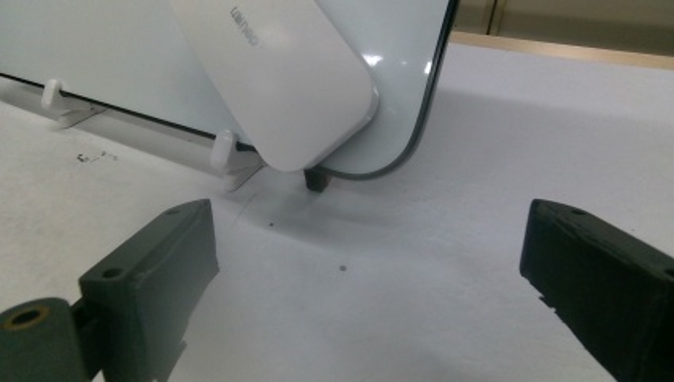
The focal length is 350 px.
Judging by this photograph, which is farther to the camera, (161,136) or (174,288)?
(161,136)

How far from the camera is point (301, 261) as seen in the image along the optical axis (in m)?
0.164

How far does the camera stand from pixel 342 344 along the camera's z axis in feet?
0.442

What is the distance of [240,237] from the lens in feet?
0.576

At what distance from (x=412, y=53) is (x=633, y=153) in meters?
0.165

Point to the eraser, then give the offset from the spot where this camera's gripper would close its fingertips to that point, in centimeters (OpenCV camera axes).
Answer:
(274, 75), offset (-3.7, -5.9, 4.5)

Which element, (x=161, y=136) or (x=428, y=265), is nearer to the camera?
(x=428, y=265)

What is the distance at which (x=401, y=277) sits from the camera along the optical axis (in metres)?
0.155

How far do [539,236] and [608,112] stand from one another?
226 millimetres

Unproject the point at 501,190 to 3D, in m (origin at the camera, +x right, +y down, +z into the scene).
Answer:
(0.092, 0.000, 0.192)

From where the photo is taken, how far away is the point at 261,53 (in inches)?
6.29

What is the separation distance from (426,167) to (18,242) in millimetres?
228

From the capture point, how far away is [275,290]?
0.503 feet

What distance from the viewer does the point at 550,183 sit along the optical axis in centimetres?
19.4

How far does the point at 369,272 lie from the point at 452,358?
4.8cm

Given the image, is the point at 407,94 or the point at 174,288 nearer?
the point at 174,288

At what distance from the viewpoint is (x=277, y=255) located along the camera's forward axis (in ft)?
0.547

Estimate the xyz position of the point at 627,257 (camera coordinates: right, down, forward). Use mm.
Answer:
(55, 13, 65)
